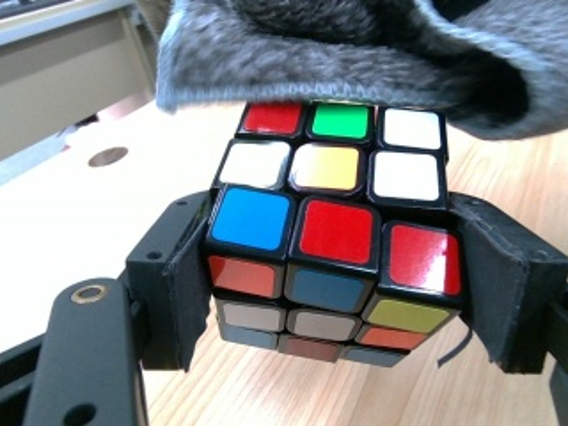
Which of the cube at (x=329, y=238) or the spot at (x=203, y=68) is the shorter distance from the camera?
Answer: the cube at (x=329, y=238)
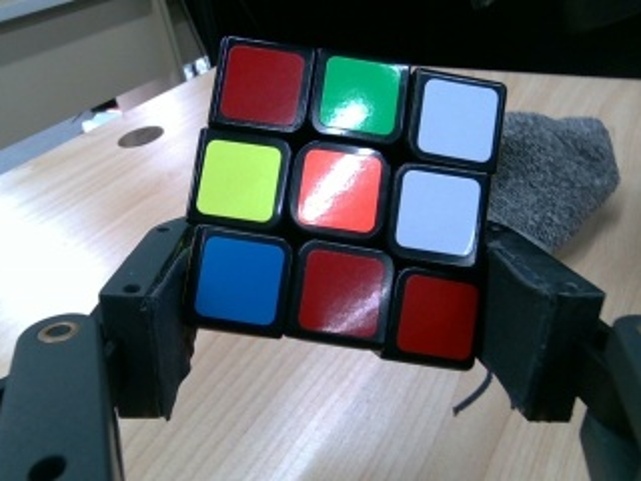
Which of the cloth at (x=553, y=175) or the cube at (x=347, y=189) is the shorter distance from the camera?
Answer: the cube
